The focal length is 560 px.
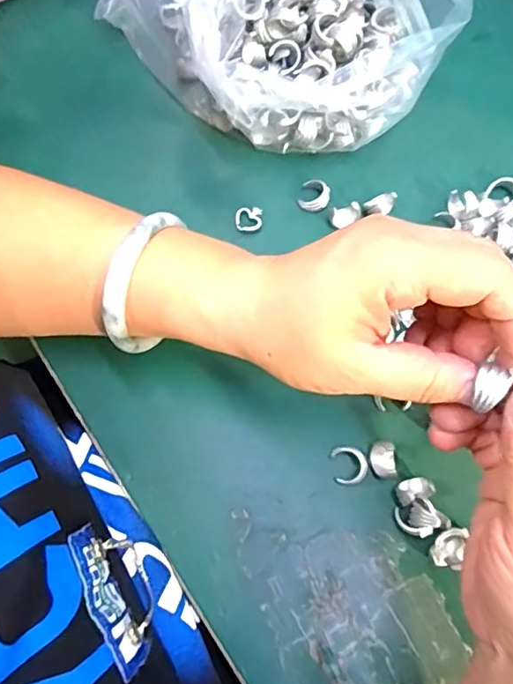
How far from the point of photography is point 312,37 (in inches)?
13.07

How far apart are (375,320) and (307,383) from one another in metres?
0.038

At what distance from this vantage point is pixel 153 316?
0.244m

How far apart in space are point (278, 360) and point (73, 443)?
0.490ft

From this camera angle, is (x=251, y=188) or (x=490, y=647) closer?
(x=490, y=647)

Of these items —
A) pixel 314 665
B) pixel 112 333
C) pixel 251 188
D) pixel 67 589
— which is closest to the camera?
pixel 67 589

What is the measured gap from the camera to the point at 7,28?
374mm

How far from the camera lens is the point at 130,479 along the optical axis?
0.296 metres

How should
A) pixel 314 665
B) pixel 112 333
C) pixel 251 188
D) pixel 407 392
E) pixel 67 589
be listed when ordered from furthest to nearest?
pixel 251 188 → pixel 314 665 → pixel 112 333 → pixel 407 392 → pixel 67 589

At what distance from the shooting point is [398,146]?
0.355m

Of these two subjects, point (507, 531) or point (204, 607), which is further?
point (204, 607)

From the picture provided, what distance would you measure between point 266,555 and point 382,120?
265mm

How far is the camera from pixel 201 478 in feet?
0.979

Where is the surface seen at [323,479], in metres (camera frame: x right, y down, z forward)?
(0.035, 0.072, 0.301)

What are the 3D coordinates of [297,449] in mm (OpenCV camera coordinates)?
(21, 58, 306)

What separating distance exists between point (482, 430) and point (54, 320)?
0.203 m

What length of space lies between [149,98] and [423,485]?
0.292m

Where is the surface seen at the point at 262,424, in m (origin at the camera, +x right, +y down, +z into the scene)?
(0.002, 0.045, 0.311)

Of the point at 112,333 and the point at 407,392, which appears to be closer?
the point at 407,392

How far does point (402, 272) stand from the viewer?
0.194 metres

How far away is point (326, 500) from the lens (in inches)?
11.78

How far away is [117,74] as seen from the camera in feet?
1.194

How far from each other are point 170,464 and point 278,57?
0.250 meters
